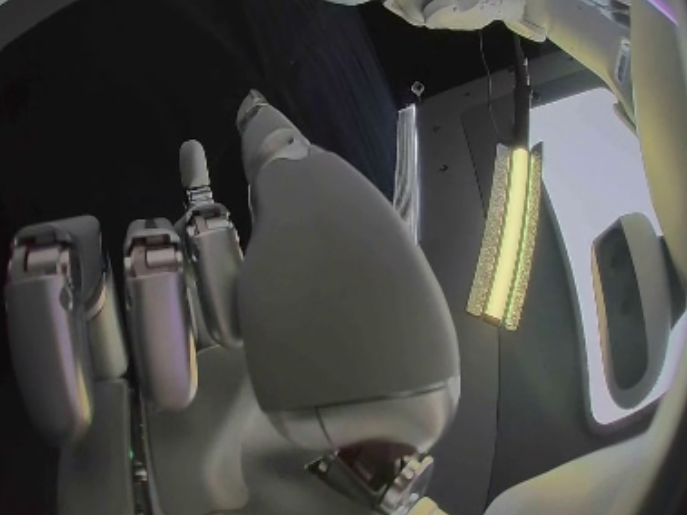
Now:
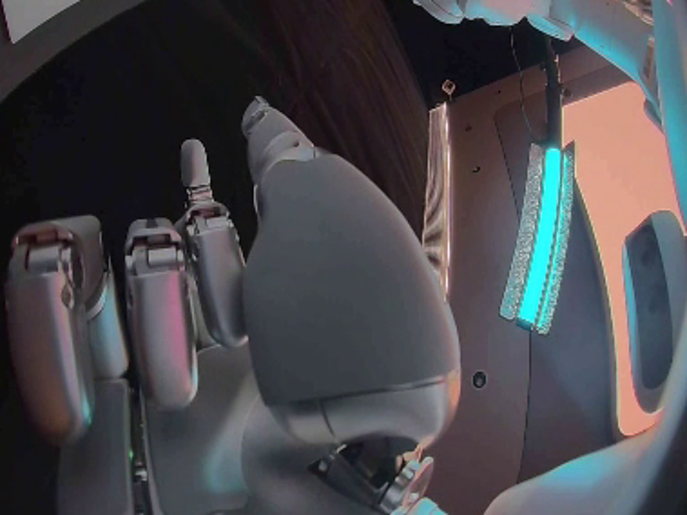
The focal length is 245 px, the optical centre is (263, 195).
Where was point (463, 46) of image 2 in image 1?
[432, 48]
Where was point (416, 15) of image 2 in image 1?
[386, 16]
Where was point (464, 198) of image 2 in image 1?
[432, 196]
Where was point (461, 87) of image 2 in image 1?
[430, 89]
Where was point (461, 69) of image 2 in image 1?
[430, 71]
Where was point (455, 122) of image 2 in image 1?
[423, 122]
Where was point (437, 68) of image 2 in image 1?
[407, 69]
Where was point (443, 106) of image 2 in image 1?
[411, 106]
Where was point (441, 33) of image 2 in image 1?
[411, 35]
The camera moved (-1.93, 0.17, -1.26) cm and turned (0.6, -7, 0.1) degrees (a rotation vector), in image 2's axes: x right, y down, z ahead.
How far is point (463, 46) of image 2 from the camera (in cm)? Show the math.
Match in image 1: (432, 48)
Lens distortion: too large to triangulate
Estimated depth: about 221.3 cm
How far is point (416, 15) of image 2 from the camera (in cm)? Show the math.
Match in image 1: (386, 16)
Lens distortion: too large to triangulate
Estimated depth: about 229.2 cm
